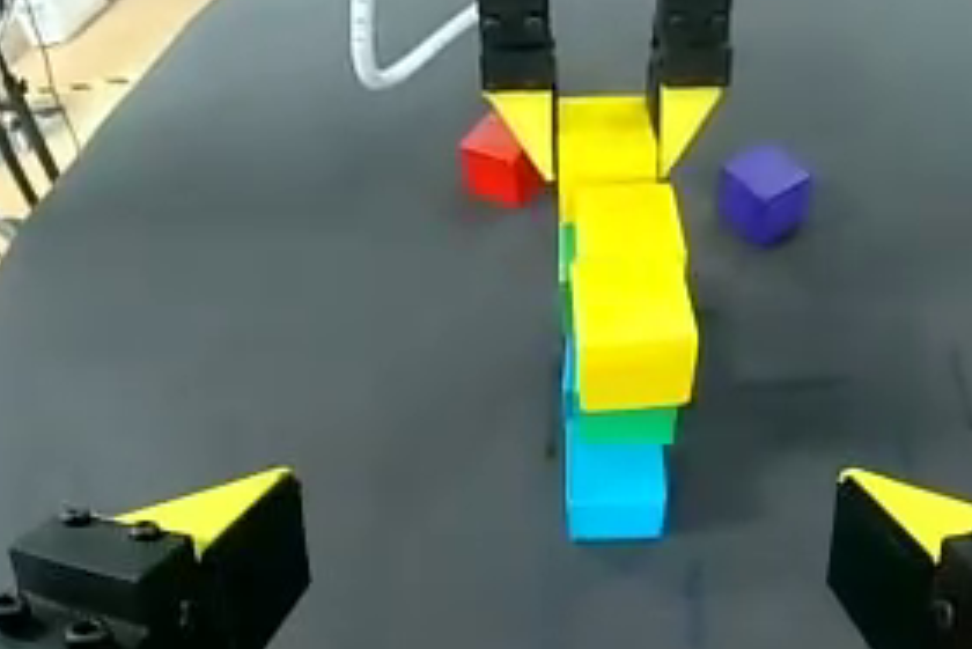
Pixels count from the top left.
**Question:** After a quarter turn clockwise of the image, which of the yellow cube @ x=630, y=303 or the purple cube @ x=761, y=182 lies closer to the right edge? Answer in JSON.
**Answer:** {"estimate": "the purple cube"}

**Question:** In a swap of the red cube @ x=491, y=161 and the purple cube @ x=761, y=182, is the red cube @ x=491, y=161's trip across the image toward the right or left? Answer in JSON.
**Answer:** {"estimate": "right"}

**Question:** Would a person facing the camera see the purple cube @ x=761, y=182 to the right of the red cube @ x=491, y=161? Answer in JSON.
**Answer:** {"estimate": "no"}

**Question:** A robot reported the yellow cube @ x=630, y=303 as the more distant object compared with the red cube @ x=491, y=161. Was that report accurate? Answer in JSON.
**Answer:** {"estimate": "no"}

